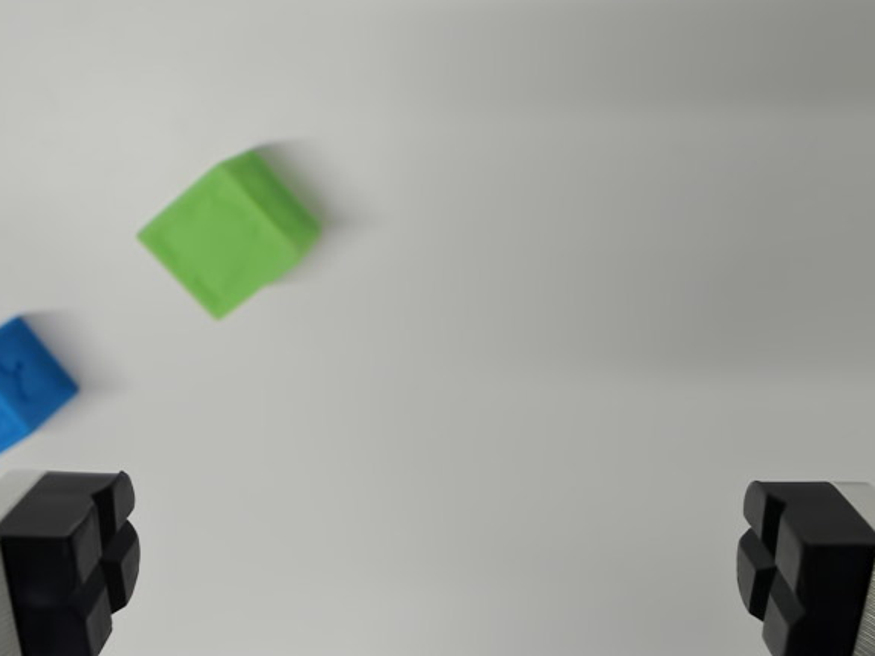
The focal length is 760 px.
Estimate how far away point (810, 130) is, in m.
0.39
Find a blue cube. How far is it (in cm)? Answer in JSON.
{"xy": [8, 389], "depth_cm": 38.7}
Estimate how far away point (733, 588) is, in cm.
46.4
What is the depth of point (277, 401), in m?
0.43
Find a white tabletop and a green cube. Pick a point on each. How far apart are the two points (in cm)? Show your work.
White tabletop: pixel (594, 233), depth ≈ 40.2 cm
Green cube: pixel (227, 233), depth ≈ 35.5 cm
Offset across the image ≈ 17.9 cm
Depth offset = 40.2 − 35.5 = 4.7 cm
Straight-line distance = √(offset across the image² + depth offset²) = √(17.9² + 4.7²) = 18.5 cm
